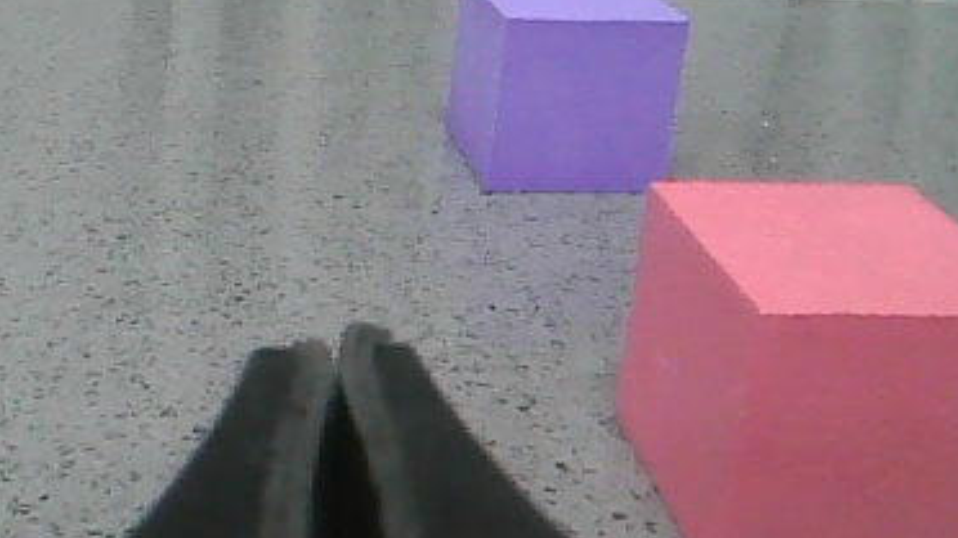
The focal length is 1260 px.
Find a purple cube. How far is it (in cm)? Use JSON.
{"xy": [565, 57], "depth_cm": 39.8}
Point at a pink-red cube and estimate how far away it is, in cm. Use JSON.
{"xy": [838, 379], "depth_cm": 22.7}
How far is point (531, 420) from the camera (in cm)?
28.9
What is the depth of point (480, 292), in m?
0.347
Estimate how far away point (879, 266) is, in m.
0.240
